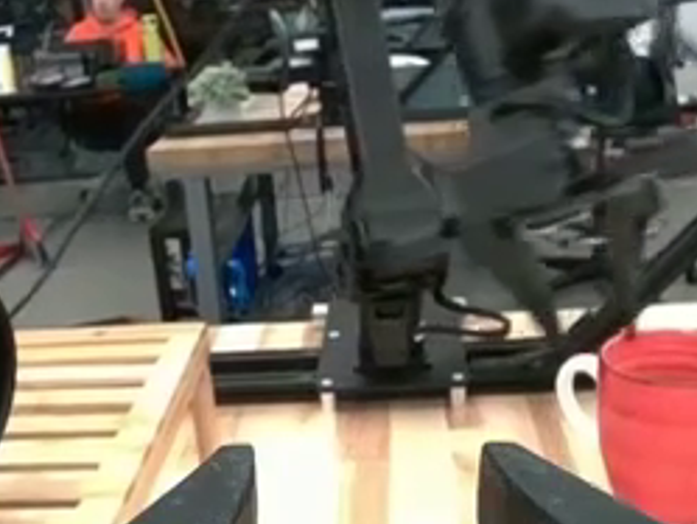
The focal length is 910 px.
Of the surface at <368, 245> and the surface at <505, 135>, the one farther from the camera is the surface at <368, 245>.
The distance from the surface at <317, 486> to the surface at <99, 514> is thirty-six centimetres.
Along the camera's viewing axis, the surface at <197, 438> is fifty-two centimetres out.
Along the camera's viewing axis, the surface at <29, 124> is four hundred eighty-six centimetres out.
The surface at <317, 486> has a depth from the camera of sixty-seven centimetres.
